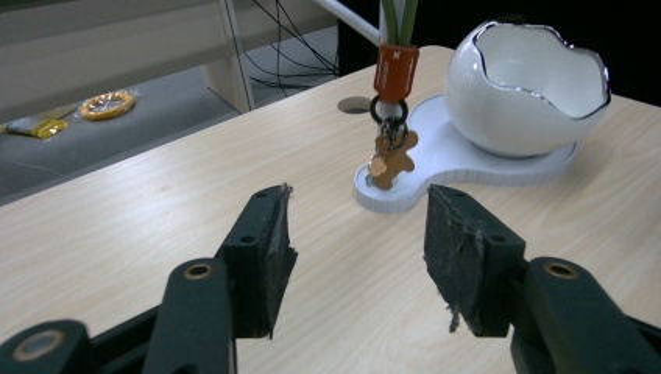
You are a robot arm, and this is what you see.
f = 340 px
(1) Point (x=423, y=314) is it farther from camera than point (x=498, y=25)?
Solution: No
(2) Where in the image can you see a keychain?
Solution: (x=392, y=147)
